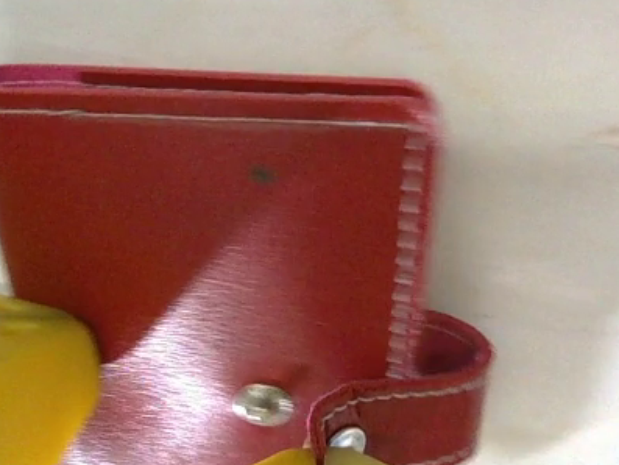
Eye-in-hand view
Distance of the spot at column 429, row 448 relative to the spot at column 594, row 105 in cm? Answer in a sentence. The estimated distance from the spot at column 429, row 448 to the spot at column 594, row 105 is 6.1 cm.
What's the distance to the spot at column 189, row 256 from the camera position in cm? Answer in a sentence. The spot at column 189, row 256 sits 9.4 cm from the camera.
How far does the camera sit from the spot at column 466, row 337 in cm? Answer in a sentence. The camera sees the spot at column 466, row 337 at a depth of 10.6 cm.
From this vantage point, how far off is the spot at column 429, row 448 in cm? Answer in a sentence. The z-distance from the camera to the spot at column 429, row 448 is 10.3 cm.
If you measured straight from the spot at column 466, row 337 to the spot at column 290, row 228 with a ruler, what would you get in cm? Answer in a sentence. The spot at column 466, row 337 and the spot at column 290, row 228 sit about 4.0 cm from each other.
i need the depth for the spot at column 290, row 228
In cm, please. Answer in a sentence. The distance between the lens and the spot at column 290, row 228 is 8.9 cm.
